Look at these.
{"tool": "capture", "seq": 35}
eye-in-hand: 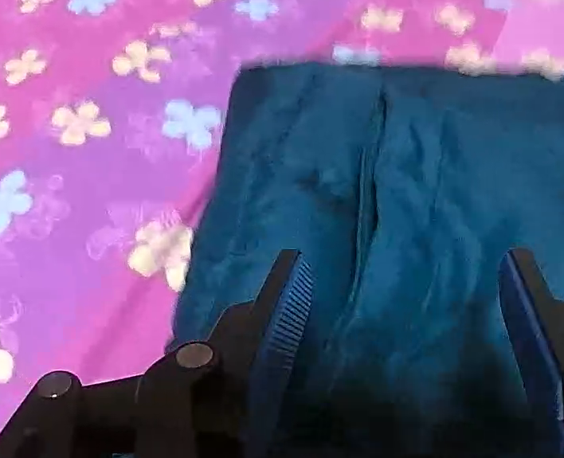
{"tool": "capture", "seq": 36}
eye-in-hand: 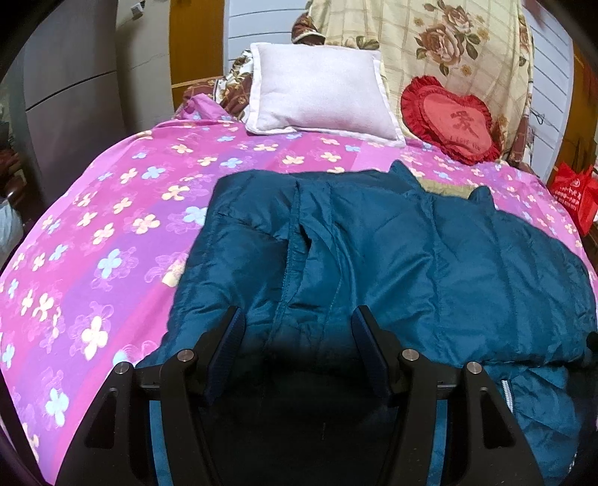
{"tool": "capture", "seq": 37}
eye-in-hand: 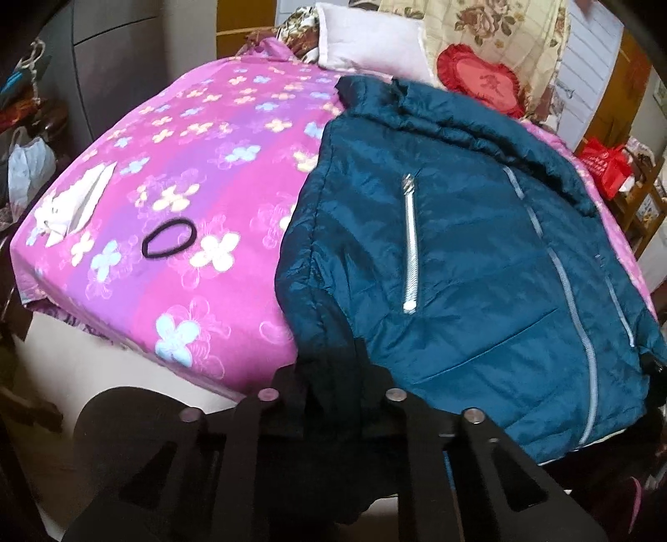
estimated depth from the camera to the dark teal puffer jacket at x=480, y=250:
0.17 m
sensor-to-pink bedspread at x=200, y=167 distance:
0.23 m
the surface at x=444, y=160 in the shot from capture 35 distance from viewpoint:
0.19 m
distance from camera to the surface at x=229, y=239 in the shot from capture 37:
0.18 m
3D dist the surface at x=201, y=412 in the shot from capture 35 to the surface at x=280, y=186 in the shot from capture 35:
0.12 m
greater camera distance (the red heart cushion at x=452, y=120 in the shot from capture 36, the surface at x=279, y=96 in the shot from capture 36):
the red heart cushion at x=452, y=120 in the shot from capture 36
